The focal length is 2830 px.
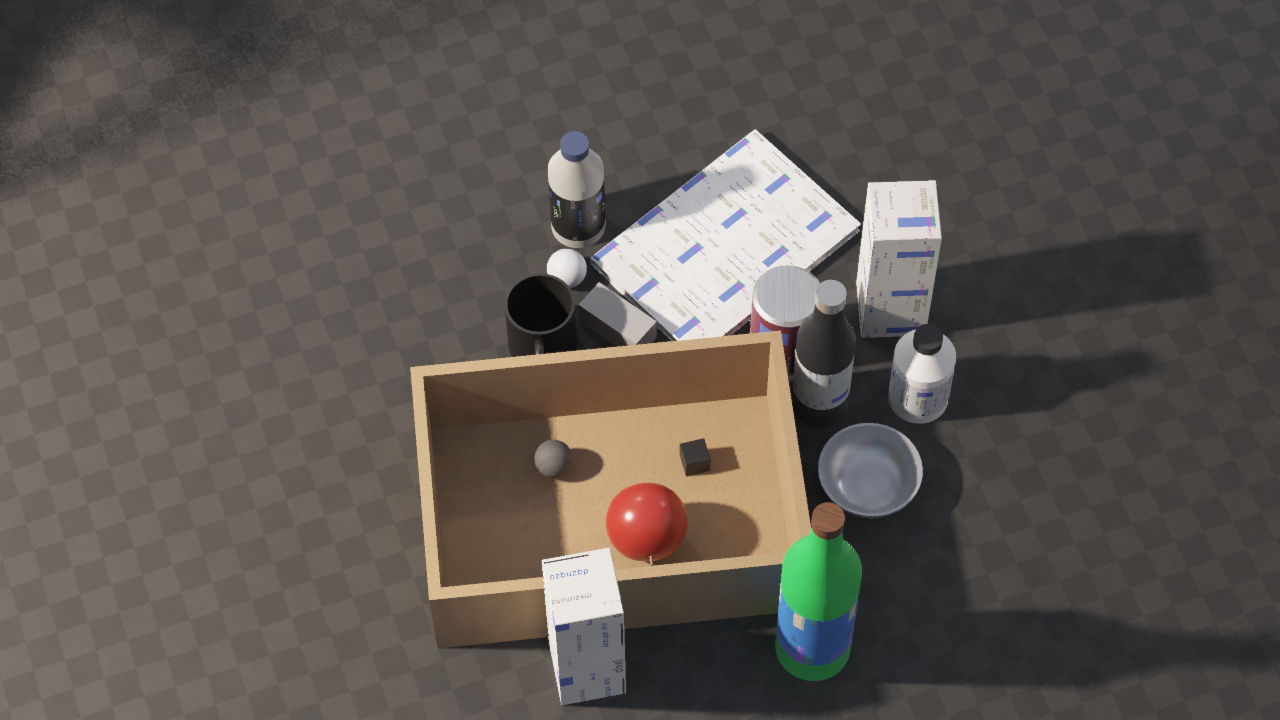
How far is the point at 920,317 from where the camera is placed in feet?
9.837

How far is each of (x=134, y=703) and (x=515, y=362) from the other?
0.513 meters

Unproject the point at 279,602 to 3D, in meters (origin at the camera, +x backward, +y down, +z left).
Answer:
(-2.889, 0.247, 0.368)

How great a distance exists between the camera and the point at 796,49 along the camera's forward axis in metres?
3.214

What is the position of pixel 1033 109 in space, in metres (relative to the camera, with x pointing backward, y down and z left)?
(-3.173, -0.281, -0.441)

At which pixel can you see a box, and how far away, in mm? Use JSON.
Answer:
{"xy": [898, 257], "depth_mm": 2888}

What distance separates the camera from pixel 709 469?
9.680ft

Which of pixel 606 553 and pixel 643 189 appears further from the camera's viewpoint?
pixel 643 189

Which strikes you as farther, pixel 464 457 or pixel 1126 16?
pixel 1126 16

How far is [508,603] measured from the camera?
2.786 m

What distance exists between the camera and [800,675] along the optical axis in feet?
9.312

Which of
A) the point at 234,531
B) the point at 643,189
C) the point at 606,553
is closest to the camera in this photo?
the point at 606,553

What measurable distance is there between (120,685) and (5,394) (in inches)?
14.36

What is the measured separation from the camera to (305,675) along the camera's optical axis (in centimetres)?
285.0

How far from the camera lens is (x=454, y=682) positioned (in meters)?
2.846

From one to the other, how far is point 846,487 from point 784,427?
135mm

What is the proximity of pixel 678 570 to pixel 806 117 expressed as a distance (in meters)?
0.639

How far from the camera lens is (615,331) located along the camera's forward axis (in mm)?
3001
